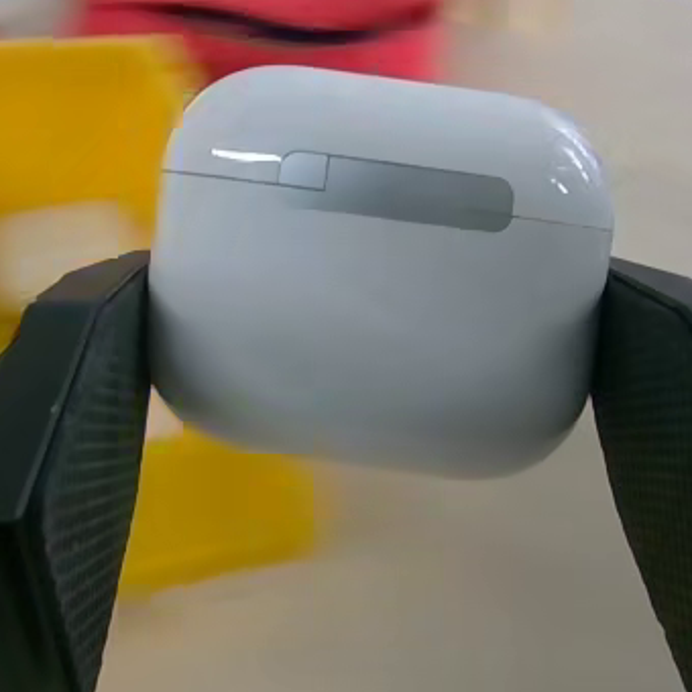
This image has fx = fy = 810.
Input: Ignore everything else; how wide is the case?
Output: 1.9 inches.
